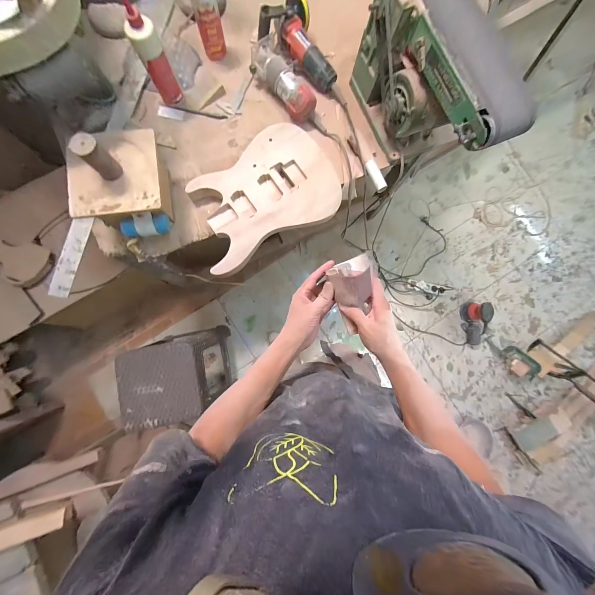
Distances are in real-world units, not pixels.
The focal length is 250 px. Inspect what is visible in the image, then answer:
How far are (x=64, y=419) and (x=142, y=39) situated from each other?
5.001 feet

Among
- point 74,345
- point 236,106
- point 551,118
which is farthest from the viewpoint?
point 551,118

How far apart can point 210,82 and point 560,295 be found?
2.07m

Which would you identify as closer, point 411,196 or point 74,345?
point 74,345

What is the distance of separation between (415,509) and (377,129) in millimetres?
863

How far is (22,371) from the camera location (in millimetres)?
1104

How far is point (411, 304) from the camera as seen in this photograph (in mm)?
1431

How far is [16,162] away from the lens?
1.08 metres

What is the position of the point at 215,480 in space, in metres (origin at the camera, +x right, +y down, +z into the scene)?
(-0.072, 0.160, 0.219)

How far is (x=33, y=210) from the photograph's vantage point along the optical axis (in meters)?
1.08

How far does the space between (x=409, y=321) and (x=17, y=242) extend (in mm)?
1851

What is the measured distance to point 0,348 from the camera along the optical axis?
1046 millimetres

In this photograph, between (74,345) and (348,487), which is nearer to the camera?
(348,487)

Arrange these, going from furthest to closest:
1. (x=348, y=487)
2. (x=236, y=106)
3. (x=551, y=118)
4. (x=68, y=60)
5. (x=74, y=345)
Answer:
(x=551, y=118), (x=74, y=345), (x=236, y=106), (x=68, y=60), (x=348, y=487)

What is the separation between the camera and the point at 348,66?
76.9 centimetres

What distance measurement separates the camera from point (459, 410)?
4.590ft

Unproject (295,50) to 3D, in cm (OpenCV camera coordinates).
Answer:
(-0.4, -70.2, 71.1)

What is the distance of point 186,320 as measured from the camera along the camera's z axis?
135.6 centimetres

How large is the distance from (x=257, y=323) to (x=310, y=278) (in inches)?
37.34

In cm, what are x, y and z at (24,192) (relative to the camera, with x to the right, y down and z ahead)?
(-116.2, -44.6, 106.4)

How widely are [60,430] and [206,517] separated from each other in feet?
4.93

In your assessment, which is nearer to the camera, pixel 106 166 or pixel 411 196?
pixel 106 166

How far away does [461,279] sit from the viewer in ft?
4.75
